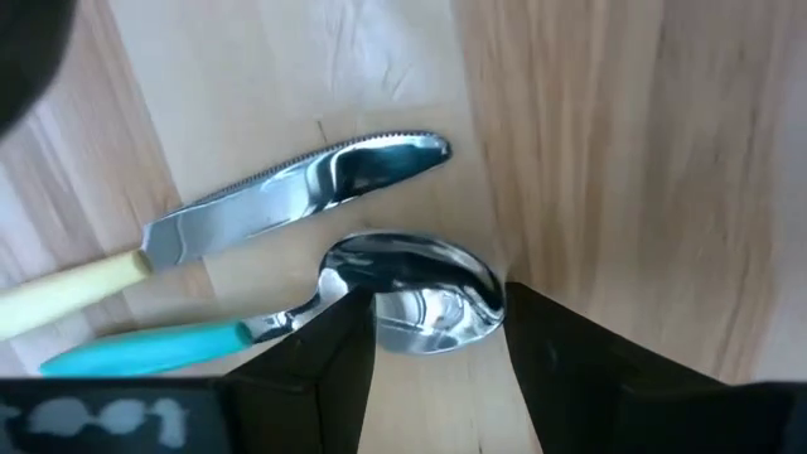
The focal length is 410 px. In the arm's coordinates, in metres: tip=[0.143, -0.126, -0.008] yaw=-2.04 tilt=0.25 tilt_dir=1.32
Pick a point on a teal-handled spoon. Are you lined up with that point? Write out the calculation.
Teal-handled spoon: at (416, 284)
Going straight down, the gripper lands at: (445, 299)
Gap right in the image ≈ -0.007 m
Gap up in the image ≈ 0.003 m
Image right, in the arm's axes = (cos(yaw), sin(yaw)) = (cos(-2.04), sin(-2.04)) = (-0.452, -0.892)
Image up, in the arm's axes = (-sin(yaw), cos(yaw)) = (0.892, -0.452)
Move = gap right · image right + gap up · image up = -0.007 · (-0.452, -0.892) + 0.003 · (0.892, -0.452) = (0.006, 0.005) m
Target = tip + move = (0.143, -0.126) + (0.006, 0.005) = (0.149, -0.121) m
Distance to move = √(0.006² + 0.005²) = 0.008 m
Lined up (within 0.02 m)? 0.008 < 0.02, so yes
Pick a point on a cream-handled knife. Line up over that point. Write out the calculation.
Cream-handled knife: at (296, 201)
Going straight down, the gripper lands at: (445, 299)
Gap right in the image ≈ -0.044 m
Gap up in the image ≈ 0.023 m
Image right, in the arm's axes = (cos(yaw), sin(yaw)) = (cos(-2.04), sin(-2.04)) = (-0.452, -0.892)
Image up, in the arm's axes = (-sin(yaw), cos(yaw)) = (0.892, -0.452)
Move = gap right · image right + gap up · image up = -0.044 · (-0.452, -0.892) + 0.023 · (0.892, -0.452) = (0.040, 0.029) m
Target = tip + move = (0.143, -0.126) + (0.040, 0.029) = (0.183, -0.097) m
Distance to move = √(0.040² + 0.029²) = 0.049 m
Lined up already (within 0.02 m)? 0.049 ≥ 0.02, so no
